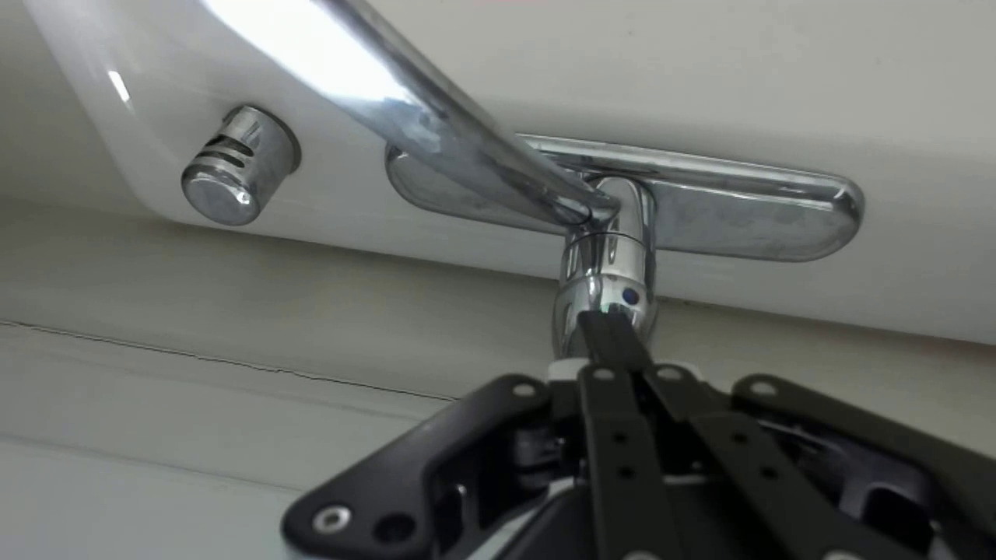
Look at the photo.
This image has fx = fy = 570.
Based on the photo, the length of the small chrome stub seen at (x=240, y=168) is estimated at 68 millimetres.
